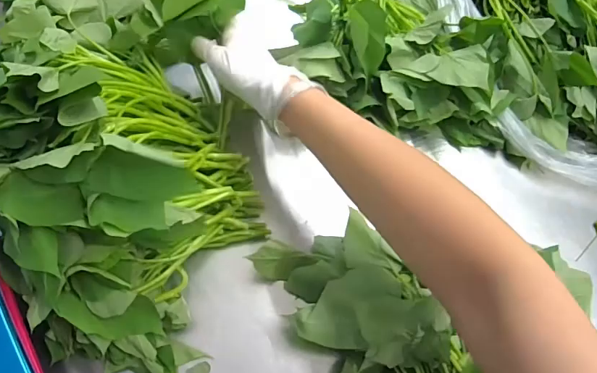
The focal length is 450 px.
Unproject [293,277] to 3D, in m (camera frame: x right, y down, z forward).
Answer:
(-0.003, 0.081, 0.395)

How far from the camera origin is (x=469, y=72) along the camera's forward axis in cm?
43.8

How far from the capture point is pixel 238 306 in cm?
39.5

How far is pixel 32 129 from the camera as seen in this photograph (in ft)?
0.937

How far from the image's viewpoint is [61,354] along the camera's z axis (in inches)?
13.02

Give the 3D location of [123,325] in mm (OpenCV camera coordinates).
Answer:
(-136, 112, 322)

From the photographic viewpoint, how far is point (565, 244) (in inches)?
17.75

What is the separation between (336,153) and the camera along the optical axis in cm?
32.4

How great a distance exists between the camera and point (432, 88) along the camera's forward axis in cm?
46.8

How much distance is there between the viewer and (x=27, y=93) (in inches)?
11.12

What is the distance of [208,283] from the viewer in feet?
1.335
